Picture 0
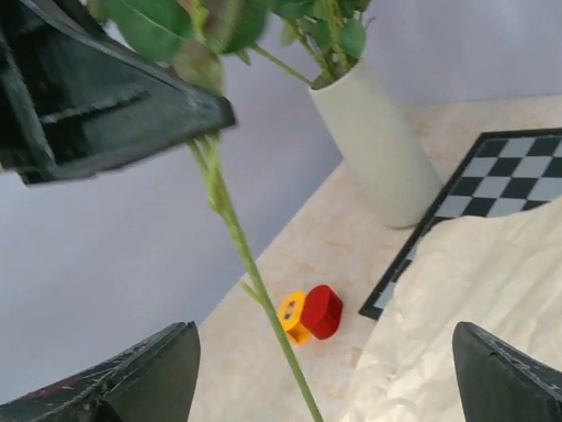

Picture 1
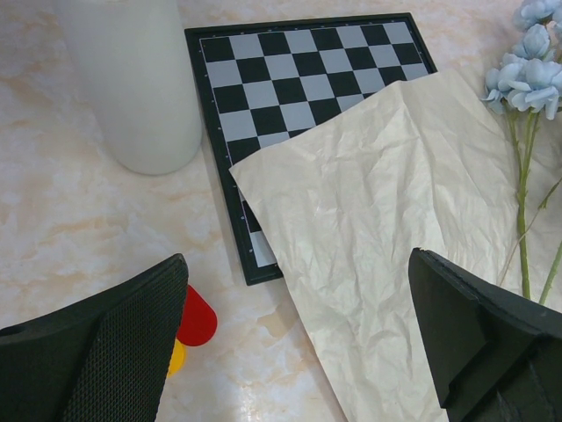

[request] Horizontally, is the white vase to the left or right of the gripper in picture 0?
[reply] right
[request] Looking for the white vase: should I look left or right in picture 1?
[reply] left
